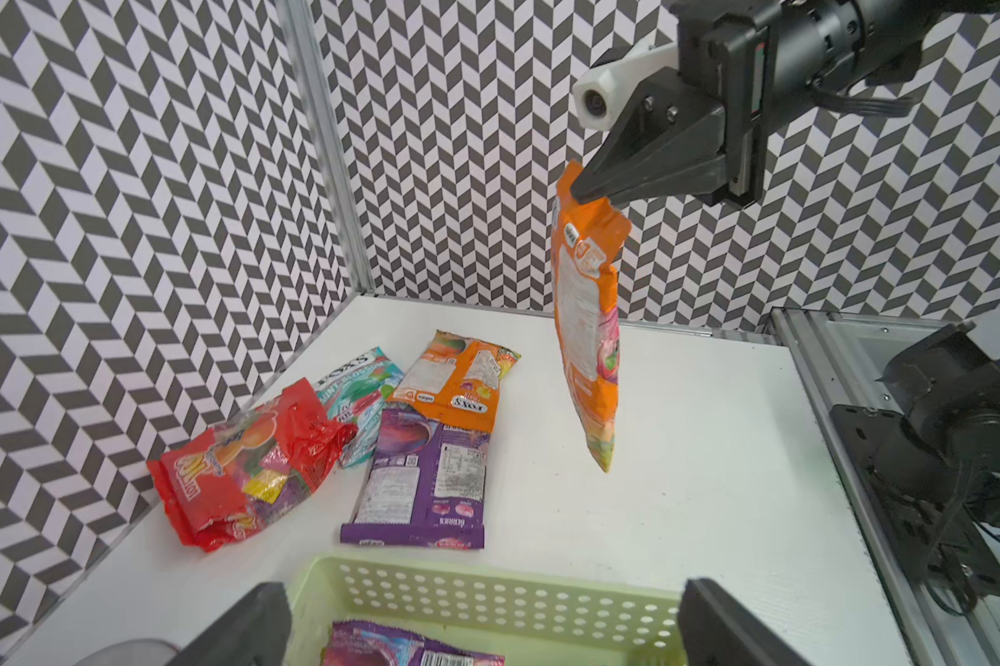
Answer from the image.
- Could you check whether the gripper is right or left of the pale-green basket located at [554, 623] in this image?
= left
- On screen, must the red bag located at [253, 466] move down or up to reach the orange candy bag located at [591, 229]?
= up
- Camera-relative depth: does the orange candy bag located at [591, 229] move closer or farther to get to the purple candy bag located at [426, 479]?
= farther
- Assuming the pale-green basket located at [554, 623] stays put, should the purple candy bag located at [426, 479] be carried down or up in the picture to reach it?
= down
